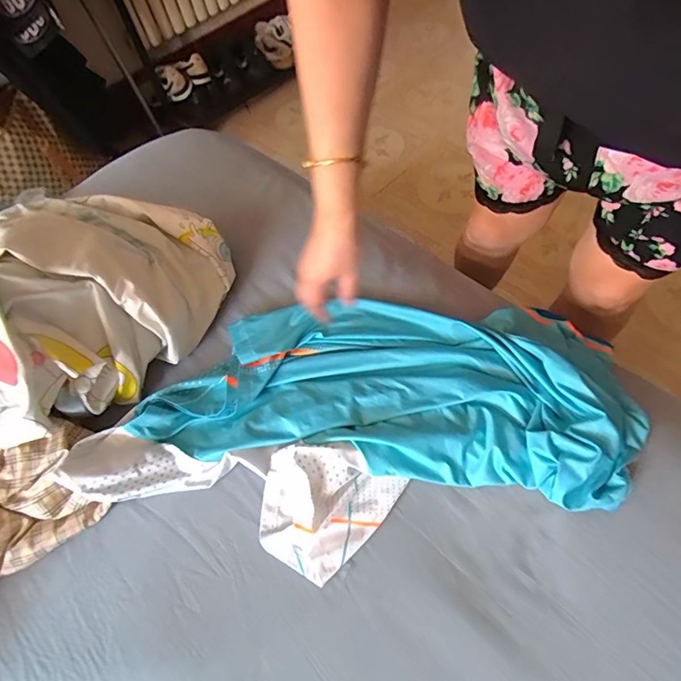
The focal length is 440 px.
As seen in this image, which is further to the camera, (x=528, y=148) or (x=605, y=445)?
(x=528, y=148)

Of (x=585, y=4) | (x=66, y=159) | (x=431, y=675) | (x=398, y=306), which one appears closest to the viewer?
(x=585, y=4)

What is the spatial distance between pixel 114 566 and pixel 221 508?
0.134 meters

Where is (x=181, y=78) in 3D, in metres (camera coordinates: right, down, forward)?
(-0.672, -1.110, 1.858)

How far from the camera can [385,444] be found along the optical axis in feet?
1.736

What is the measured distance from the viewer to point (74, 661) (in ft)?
1.551

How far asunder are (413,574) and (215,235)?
1.801 feet

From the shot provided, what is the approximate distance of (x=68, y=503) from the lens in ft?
1.787

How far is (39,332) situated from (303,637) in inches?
18.00

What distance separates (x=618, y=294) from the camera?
2.077 feet

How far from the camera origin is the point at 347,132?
1.397 feet

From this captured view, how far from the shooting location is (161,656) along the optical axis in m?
0.471

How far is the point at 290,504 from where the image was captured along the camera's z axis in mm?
533

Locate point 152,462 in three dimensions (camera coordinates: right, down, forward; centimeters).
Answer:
(-24.3, 15.8, 56.6)

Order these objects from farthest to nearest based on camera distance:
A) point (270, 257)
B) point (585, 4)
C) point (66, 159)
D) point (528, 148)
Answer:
point (66, 159)
point (270, 257)
point (528, 148)
point (585, 4)

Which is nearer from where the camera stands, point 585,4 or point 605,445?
point 585,4

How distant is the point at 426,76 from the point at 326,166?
5.442 feet

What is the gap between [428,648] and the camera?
47.0 cm

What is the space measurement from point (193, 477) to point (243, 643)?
0.194 m

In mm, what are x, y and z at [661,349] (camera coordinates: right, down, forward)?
(864, 25, 1177)

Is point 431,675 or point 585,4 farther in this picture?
point 431,675

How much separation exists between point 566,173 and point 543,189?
11.1 centimetres

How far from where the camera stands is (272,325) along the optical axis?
2.152ft
